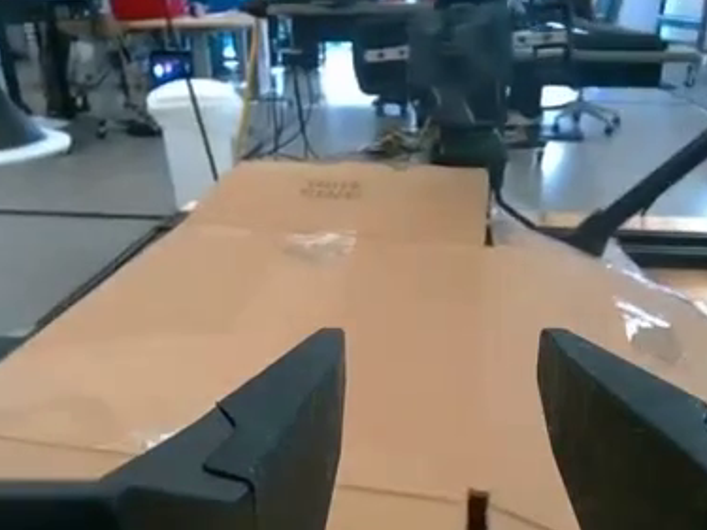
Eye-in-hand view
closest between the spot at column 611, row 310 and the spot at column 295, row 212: the spot at column 611, row 310
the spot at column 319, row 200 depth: 22.1 in
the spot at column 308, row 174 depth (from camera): 23.9 in
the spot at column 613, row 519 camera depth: 3.1 in
